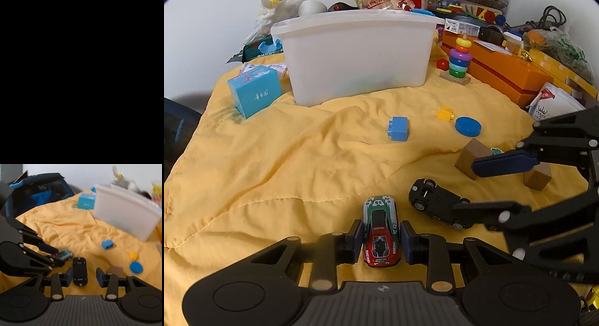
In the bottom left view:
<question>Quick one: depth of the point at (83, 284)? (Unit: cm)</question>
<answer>16.2 cm.</answer>
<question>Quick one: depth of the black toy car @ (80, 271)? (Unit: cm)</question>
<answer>16.3 cm.</answer>
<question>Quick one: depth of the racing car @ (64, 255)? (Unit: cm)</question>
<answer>20.7 cm.</answer>
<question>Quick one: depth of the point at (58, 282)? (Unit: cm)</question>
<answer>7.5 cm.</answer>
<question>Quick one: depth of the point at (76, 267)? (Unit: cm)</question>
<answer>16.5 cm.</answer>
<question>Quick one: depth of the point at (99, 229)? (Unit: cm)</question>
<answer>30.1 cm.</answer>
